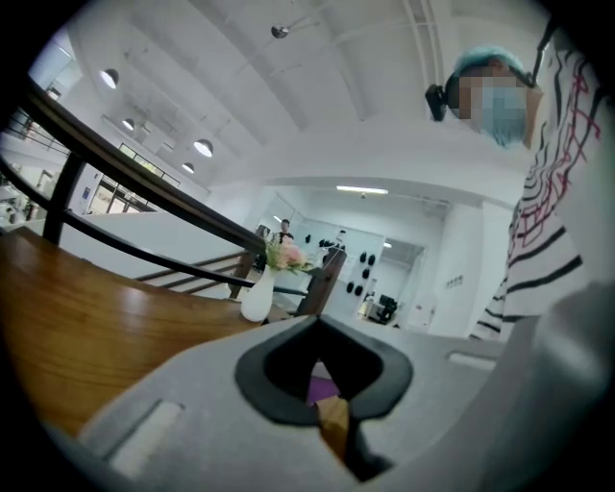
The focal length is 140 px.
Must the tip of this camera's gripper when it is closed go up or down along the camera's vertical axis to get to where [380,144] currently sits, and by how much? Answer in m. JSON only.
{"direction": "up", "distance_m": 1.711}

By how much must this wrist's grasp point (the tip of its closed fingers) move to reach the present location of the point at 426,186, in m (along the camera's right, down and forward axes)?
(1.435, -0.792, 1.406)

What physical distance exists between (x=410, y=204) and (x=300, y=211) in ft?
11.771

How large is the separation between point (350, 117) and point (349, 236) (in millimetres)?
3269

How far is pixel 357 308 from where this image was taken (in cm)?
378.3

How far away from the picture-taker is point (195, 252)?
194.9 centimetres

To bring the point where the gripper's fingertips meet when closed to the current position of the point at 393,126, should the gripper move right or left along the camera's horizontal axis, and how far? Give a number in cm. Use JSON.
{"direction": "right", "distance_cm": 150.0}

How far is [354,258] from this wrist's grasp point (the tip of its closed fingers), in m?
4.322

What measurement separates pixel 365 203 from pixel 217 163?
519.7 cm

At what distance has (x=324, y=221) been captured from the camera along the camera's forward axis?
479.0 centimetres

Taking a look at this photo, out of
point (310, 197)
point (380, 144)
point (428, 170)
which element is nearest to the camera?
point (428, 170)

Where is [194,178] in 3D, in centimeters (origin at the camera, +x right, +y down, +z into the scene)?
(-402.5, -224.7, 386.1)

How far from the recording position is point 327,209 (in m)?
4.885

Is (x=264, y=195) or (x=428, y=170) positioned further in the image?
(x=264, y=195)

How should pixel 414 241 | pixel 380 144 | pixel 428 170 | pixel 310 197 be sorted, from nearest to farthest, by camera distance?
pixel 428 170
pixel 380 144
pixel 414 241
pixel 310 197

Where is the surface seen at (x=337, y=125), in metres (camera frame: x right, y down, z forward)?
(0.554, -2.724, 2.749)

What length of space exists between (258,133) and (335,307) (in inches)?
226.85

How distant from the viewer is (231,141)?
372.1cm

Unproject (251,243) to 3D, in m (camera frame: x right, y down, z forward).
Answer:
(-0.339, -0.004, 0.756)

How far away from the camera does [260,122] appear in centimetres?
327.6

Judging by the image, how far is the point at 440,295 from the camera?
7.305ft

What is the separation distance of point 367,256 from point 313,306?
2922 mm

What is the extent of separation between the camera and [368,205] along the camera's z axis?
4342 mm

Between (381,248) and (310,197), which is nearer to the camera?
(381,248)

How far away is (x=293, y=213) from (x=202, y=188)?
349.9cm

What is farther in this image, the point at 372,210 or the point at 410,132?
the point at 372,210

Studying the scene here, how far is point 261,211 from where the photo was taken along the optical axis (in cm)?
362.7
